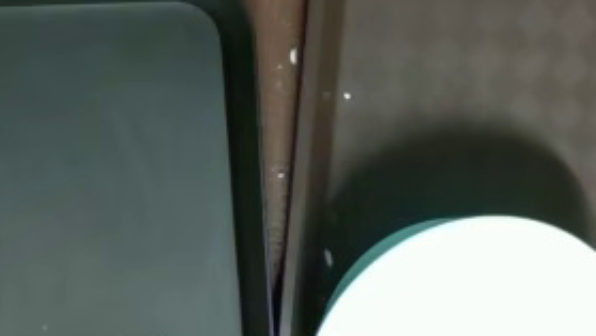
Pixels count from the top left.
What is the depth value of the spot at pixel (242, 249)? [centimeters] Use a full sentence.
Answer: The spot at pixel (242, 249) has a depth from the camera of 25.6 centimeters.
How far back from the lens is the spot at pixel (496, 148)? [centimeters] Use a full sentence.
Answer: Relative to the camera, the spot at pixel (496, 148) sits at a depth of 26.1 centimeters.
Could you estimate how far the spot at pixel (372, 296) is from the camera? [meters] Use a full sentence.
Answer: The depth of the spot at pixel (372, 296) is 0.247 meters.
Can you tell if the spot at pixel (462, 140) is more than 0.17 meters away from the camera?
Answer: yes
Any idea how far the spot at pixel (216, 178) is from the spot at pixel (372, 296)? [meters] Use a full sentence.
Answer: As the crow flies, the spot at pixel (216, 178) to the spot at pixel (372, 296) is 0.069 meters.
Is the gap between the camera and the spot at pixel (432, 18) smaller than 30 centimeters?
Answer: yes
